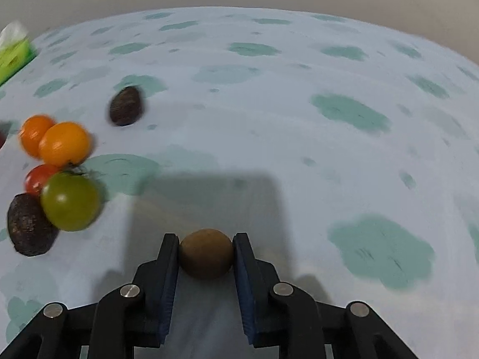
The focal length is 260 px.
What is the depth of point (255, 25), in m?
0.344
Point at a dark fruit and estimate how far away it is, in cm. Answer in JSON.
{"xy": [31, 232], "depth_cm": 12.3}
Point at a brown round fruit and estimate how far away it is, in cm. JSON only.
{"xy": [205, 251], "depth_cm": 10.8}
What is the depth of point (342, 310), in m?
0.069
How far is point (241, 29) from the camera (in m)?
0.334
